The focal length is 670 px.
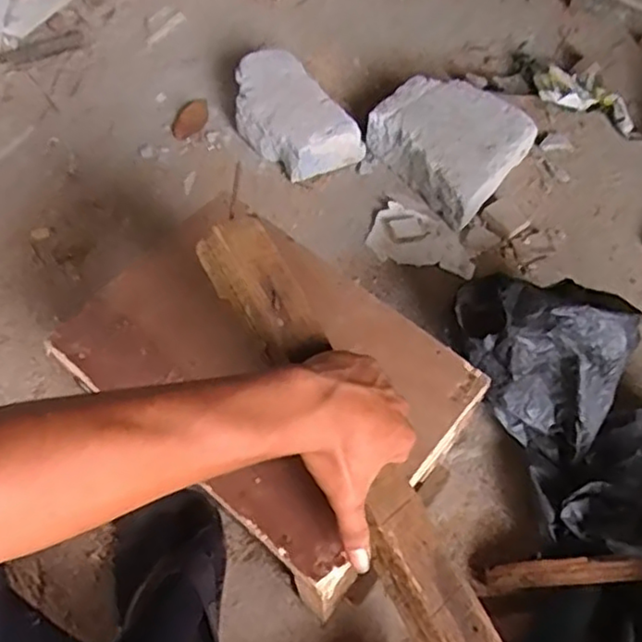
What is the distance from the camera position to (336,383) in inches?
16.68

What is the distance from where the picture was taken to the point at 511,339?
66.3 centimetres

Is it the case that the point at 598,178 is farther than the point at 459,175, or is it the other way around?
the point at 598,178

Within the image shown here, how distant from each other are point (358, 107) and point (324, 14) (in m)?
0.193

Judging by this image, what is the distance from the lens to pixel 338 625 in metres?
0.666

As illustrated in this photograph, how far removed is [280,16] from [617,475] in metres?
0.884

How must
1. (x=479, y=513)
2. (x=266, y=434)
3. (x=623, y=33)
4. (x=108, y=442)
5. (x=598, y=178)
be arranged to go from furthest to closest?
(x=623, y=33), (x=598, y=178), (x=479, y=513), (x=266, y=434), (x=108, y=442)

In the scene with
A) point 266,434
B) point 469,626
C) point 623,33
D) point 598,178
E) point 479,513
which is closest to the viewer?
point 266,434

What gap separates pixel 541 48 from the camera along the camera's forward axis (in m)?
1.108

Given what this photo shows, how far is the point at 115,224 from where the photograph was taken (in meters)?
0.939

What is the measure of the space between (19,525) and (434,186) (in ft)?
2.371

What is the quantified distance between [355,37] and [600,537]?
2.708 feet

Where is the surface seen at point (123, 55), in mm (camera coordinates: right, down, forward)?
(-321, -433, 1104)

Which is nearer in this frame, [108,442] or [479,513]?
[108,442]

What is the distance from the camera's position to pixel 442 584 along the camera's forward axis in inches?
18.49

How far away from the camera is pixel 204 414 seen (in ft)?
1.197

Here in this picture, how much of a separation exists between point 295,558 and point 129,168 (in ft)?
2.204

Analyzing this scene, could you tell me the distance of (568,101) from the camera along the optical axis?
1.006 meters

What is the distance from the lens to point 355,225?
913mm

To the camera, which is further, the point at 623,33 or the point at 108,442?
the point at 623,33

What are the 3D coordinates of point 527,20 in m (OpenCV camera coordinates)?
(0.349, -0.506, 1.128)

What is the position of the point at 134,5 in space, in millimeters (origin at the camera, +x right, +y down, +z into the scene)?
(-317, -537, 1154)

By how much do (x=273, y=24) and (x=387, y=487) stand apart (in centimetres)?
89.1
